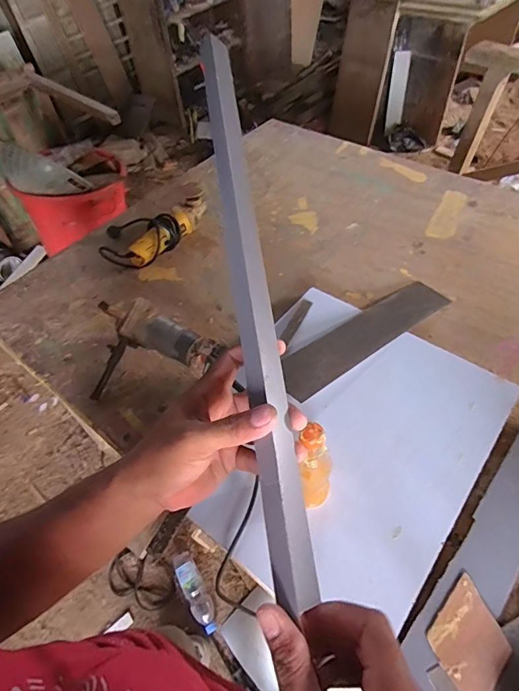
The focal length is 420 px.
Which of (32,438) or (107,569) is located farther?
(32,438)

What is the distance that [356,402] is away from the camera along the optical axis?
30.19 inches

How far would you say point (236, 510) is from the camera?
0.65 meters

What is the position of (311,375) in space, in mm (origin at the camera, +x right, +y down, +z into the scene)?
(99, 57, 792)

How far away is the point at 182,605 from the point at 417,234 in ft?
4.25

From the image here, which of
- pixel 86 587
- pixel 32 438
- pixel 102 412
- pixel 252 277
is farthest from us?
pixel 32 438

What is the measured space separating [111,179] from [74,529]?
1752mm

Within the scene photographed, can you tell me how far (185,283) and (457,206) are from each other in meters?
0.77

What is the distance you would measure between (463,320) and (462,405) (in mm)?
239

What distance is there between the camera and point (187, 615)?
1.29 metres

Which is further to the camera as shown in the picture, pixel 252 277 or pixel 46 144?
pixel 46 144

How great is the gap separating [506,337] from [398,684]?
31.60 inches

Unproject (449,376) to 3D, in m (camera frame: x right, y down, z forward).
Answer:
(0.360, 0.059, 0.795)

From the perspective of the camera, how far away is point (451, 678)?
1.706 feet

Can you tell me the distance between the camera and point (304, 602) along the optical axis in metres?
0.28

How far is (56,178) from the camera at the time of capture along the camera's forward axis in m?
1.65

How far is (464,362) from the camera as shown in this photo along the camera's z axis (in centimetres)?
81.7

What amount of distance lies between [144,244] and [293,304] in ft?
1.37

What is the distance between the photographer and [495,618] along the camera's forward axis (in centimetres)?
55.7

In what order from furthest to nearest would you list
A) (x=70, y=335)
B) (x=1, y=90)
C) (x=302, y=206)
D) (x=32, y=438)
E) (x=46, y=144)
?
(x=46, y=144) > (x=1, y=90) > (x=32, y=438) > (x=302, y=206) > (x=70, y=335)

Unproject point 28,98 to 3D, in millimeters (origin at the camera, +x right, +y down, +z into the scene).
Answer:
(-1132, -1213, 2055)

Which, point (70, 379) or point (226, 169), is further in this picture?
point (70, 379)

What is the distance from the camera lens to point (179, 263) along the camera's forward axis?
3.620 feet
